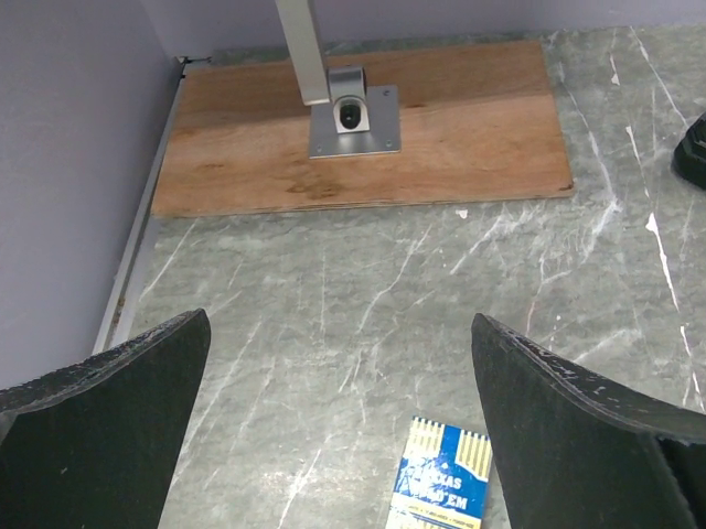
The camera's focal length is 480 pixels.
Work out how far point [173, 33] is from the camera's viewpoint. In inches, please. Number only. 25.2
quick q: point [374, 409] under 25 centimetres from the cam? No
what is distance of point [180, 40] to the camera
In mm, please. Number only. 647
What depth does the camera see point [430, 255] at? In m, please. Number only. 0.463
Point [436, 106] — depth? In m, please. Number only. 0.534
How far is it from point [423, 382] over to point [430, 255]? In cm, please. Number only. 12.5
